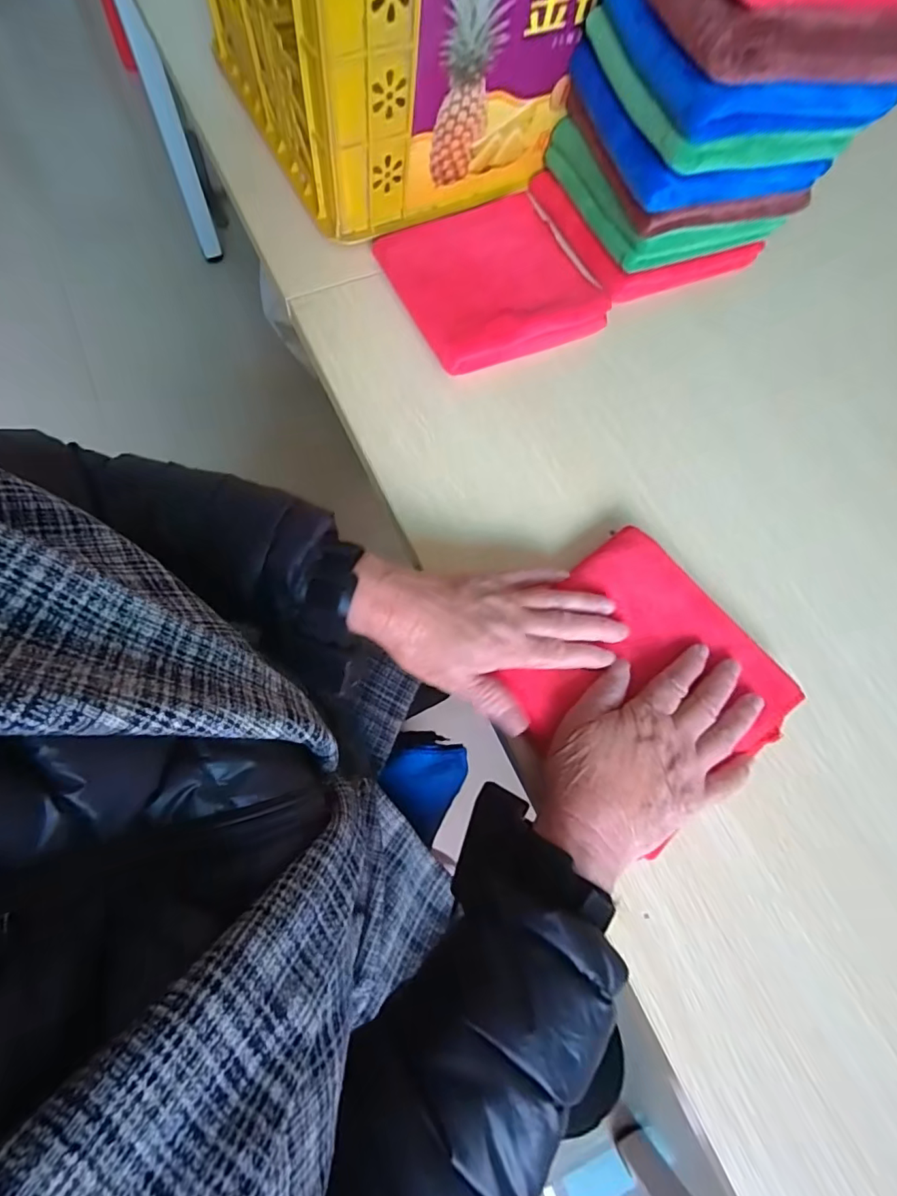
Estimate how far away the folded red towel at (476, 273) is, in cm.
47.9
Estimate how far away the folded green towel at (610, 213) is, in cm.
49.6
